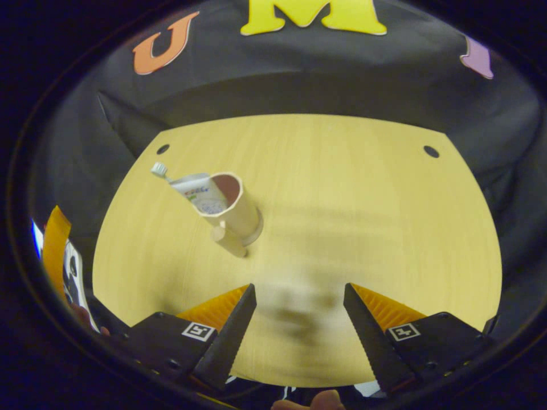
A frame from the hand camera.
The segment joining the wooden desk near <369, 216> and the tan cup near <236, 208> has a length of 23cm.
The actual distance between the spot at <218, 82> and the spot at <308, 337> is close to 70cm.
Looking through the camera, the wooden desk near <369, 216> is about 30cm away.
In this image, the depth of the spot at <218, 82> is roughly 40cm.
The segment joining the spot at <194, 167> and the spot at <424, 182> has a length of 57cm.
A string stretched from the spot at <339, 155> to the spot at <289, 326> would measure 40cm.
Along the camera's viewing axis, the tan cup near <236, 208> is 23cm out.
